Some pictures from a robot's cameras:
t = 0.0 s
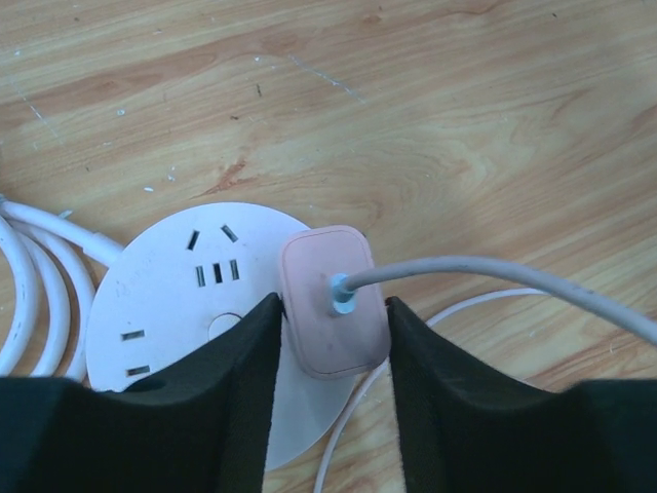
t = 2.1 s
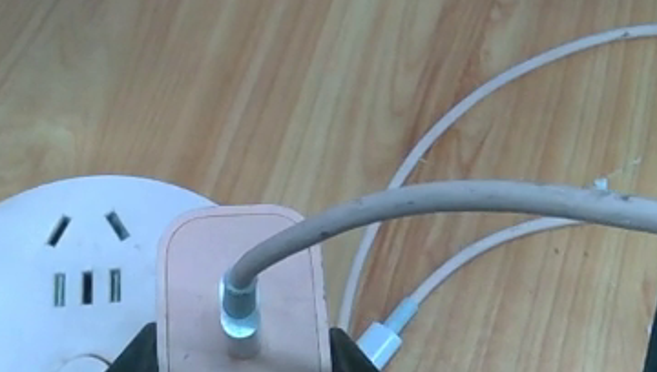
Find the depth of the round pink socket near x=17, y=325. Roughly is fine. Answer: The depth is 162mm.
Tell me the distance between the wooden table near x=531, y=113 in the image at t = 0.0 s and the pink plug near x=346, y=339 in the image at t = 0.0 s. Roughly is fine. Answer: ~167mm
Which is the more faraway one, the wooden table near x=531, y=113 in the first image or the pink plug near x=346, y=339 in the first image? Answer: The wooden table, I'd say.
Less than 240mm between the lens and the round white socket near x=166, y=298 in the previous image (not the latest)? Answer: yes
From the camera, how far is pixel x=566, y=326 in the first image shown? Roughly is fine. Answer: I'd say 202mm.
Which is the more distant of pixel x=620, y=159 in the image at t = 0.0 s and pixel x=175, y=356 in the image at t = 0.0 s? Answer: Pixel x=620, y=159 in the image at t = 0.0 s is further.
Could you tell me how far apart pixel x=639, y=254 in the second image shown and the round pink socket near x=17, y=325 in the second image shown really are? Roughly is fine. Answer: approx 149mm
